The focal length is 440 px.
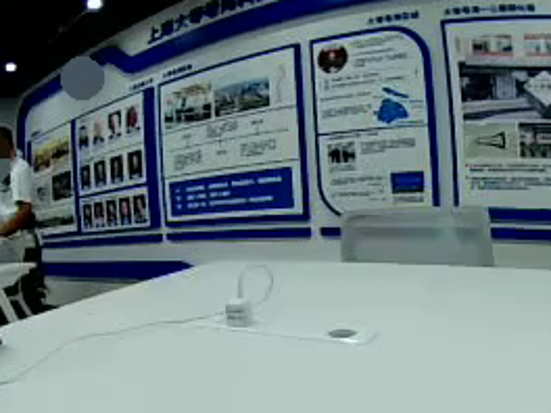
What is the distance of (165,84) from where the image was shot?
3.08 meters

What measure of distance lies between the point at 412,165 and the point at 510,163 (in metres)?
0.51

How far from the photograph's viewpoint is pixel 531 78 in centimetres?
185.5

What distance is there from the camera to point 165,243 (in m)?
3.19

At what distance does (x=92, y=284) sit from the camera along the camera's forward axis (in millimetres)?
3780

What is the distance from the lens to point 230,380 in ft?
1.49

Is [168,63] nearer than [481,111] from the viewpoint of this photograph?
No

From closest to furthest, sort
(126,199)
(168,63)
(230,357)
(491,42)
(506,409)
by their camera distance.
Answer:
(506,409)
(230,357)
(491,42)
(168,63)
(126,199)

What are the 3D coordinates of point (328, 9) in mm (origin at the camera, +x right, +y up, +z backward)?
(279, 1183, -2414)

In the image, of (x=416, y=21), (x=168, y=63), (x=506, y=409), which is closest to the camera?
(x=506, y=409)

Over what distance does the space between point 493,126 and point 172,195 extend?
214.9 cm

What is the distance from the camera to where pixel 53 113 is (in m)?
3.94

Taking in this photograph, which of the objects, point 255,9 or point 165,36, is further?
point 165,36

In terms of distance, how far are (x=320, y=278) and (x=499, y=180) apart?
4.680 feet

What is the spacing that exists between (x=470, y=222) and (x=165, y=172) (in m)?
2.40

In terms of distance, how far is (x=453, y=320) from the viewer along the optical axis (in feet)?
1.97

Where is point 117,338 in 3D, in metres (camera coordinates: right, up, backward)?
(-0.255, -0.200, -0.647)

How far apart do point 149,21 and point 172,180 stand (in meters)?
1.32

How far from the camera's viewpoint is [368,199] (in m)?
2.36

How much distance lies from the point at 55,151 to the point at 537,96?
398.2cm

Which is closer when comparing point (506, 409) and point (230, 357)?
point (506, 409)

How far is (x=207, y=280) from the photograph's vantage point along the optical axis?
1091 millimetres

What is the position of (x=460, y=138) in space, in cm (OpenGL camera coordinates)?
(91.2, 37.3, -207.3)
